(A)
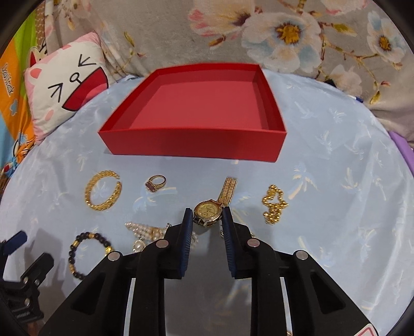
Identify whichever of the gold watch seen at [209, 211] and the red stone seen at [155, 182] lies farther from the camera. The red stone
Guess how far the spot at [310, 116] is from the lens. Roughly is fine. 24 cm
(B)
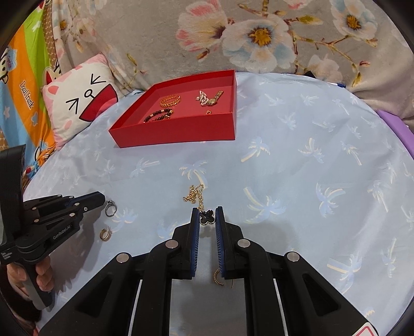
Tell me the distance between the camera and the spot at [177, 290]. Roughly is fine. 11 cm
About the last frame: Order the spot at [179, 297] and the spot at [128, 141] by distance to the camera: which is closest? The spot at [179, 297]
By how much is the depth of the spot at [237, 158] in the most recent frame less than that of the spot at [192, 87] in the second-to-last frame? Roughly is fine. 10 cm
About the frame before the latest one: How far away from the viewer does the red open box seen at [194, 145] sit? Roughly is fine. 18 cm
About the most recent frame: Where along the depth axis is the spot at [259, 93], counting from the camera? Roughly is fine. 32 cm
